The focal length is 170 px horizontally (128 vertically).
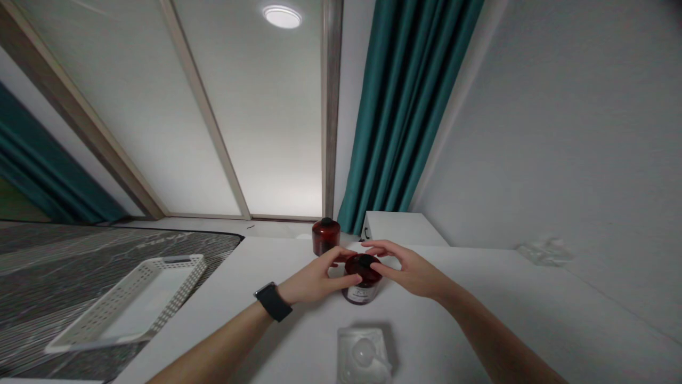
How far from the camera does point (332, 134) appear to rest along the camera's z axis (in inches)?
40.74

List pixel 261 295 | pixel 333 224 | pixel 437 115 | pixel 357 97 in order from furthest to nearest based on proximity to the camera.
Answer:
pixel 357 97
pixel 437 115
pixel 333 224
pixel 261 295

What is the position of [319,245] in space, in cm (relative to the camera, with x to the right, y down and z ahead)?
(-5.5, 17.7, 43.8)

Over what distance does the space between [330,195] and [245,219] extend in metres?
1.145

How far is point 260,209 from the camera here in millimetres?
1804

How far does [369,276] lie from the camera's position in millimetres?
298

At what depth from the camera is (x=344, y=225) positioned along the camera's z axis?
1461 millimetres

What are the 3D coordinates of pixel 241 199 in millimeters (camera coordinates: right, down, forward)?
(-960, 59, 1619)

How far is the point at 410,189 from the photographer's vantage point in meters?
1.145

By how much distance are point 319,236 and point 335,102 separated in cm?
96.2

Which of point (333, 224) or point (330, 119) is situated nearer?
point (333, 224)

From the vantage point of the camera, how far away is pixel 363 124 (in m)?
0.890

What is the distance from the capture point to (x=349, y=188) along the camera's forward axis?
1174 mm

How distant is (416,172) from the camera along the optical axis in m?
1.055

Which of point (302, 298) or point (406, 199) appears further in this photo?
point (406, 199)

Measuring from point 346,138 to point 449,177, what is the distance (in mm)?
742

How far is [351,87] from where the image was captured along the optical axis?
893 millimetres

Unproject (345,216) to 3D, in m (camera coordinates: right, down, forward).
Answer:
(0.042, 0.240, 1.363)

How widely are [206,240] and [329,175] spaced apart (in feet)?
2.848

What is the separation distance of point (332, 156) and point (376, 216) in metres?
0.626

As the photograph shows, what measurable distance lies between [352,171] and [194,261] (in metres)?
0.937

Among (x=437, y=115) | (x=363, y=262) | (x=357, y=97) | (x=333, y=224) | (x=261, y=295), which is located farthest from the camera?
(x=357, y=97)

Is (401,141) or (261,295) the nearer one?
(261,295)
